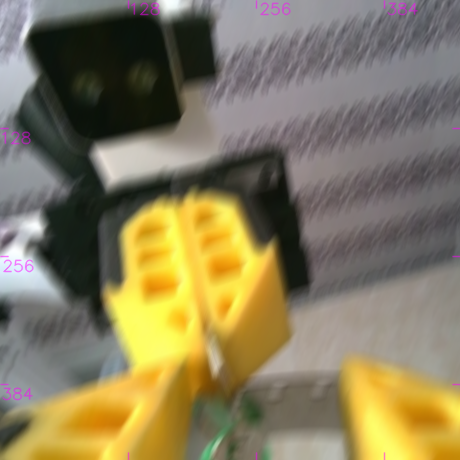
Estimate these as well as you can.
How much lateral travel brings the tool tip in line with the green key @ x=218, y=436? left 1.2 centimetres
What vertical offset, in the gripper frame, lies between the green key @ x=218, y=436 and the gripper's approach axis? down 1.2 centimetres
